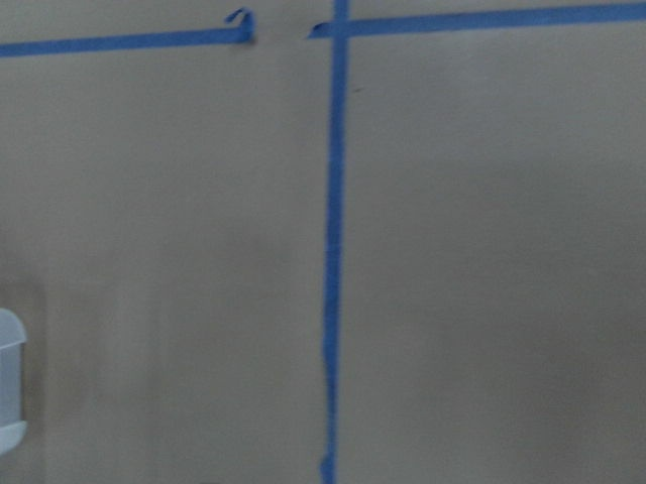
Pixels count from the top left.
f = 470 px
Question: Camera-wise, the spot at pixel (616, 321) or the spot at pixel (195, 236), which is closer?
A. the spot at pixel (616, 321)
B. the spot at pixel (195, 236)
Answer: A

Question: how far away is the spot at pixel (609, 50) from the spot at pixel (616, 321)
A. 0.143 m
B. 0.231 m
Answer: A

Question: What distance separates the spot at pixel (7, 72) from the camera?
A. 0.328 m
B. 0.516 m
C. 0.208 m
Answer: A

Question: I need the actual distance from the spot at pixel (449, 111) to the spot at pixel (332, 311), not the on-screen one.
A. 0.132 m
B. 0.014 m
C. 0.030 m
D. 0.063 m
Answer: A

Question: If I'm looking through this camera, how far away is the spot at pixel (331, 166)?
A. 1.175 m
B. 0.277 m
C. 0.570 m
Answer: B

Question: Would you say the spot at pixel (449, 111) sits under 0.48 m away from the camera?
A. Yes
B. No
Answer: A

